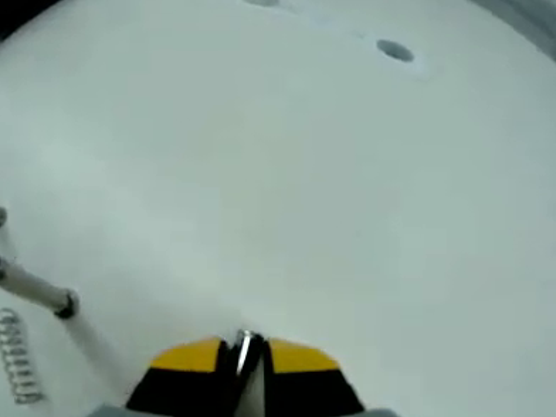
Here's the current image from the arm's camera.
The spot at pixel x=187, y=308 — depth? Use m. 0.128 metres.
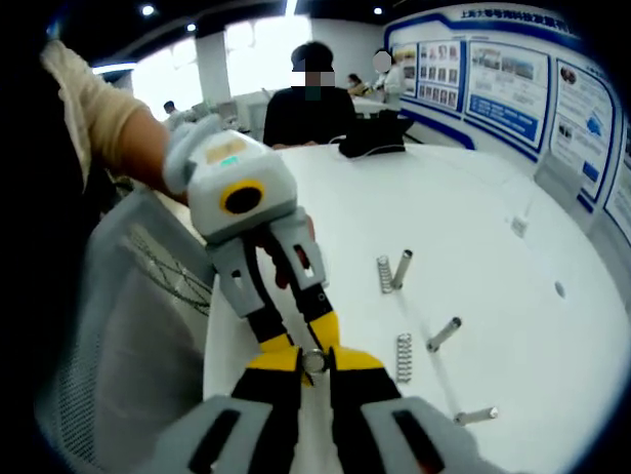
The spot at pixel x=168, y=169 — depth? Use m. 0.106 metres.
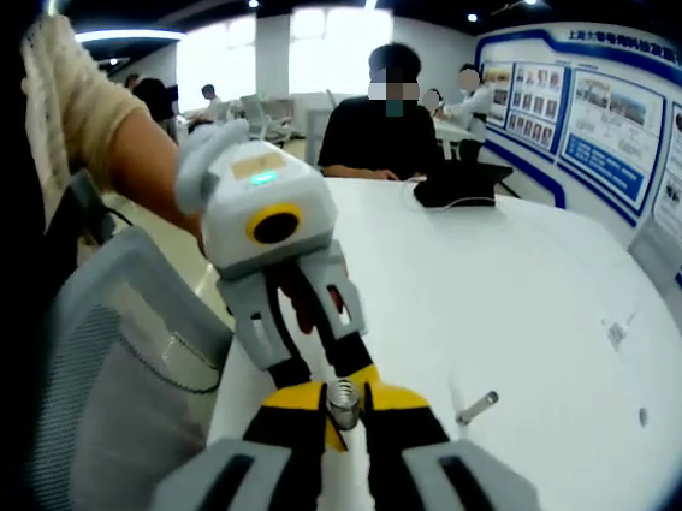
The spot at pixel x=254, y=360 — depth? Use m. 0.133 metres.
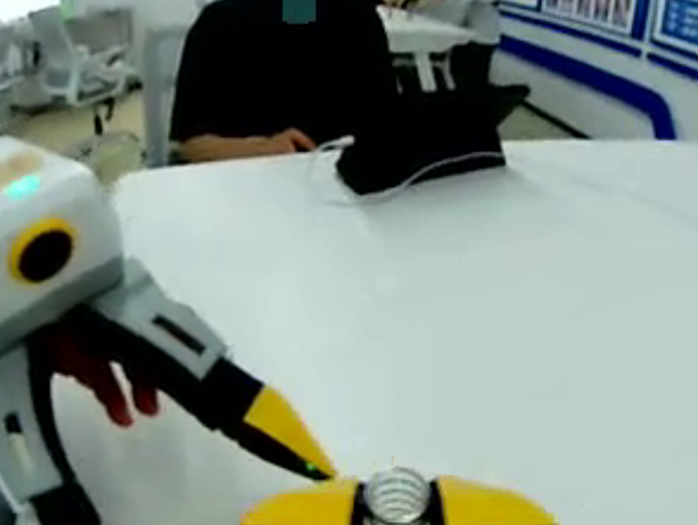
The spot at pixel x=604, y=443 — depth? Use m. 0.271 metres.
